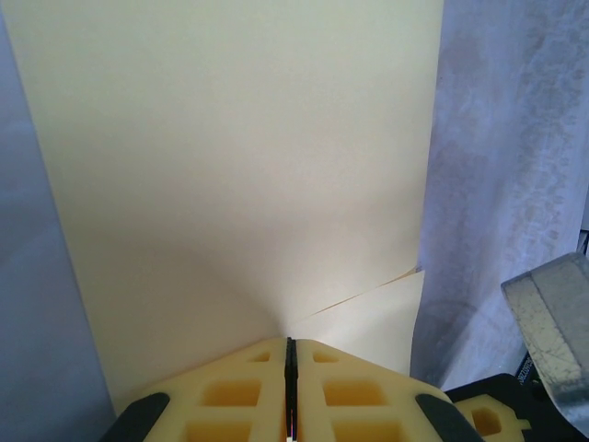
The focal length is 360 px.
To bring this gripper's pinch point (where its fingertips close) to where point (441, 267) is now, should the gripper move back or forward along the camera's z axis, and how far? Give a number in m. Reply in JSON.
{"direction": "forward", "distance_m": 0.068}

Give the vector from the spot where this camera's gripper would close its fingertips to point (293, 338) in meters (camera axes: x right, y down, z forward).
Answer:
(0.000, -0.003, 0.004)

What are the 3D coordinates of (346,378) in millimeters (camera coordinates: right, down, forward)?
(11, 30, 71)

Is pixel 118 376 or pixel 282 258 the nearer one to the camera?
pixel 118 376

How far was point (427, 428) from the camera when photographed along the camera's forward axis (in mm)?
54

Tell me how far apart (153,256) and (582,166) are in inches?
18.28

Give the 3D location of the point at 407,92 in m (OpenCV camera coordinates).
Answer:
(0.038, -0.042, 0.115)

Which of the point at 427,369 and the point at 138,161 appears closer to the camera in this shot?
the point at 138,161

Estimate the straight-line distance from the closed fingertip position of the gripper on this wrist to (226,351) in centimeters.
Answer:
1.9

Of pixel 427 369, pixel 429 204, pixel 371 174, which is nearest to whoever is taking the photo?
pixel 371 174

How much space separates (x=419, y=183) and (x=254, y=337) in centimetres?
8.2

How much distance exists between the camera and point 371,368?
7.3 cm

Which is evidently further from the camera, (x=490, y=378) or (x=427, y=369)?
(x=427, y=369)

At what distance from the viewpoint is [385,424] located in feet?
0.191

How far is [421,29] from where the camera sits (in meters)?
0.114

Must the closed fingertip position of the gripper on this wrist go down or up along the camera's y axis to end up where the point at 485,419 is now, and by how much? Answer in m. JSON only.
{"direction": "down", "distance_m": 0.045}

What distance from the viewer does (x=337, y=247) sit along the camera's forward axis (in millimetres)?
104

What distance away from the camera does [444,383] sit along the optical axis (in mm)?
197

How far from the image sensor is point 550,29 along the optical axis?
209mm

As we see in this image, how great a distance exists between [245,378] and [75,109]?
55 millimetres

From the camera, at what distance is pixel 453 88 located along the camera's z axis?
0.137 meters

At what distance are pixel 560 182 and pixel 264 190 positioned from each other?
34.3 centimetres

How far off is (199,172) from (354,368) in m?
0.050

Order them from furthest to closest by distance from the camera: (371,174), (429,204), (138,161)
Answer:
(429,204)
(371,174)
(138,161)

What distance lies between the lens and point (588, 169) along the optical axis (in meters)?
0.410

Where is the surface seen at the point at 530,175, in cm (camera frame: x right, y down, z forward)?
(16.2, -3.3, 23.9)
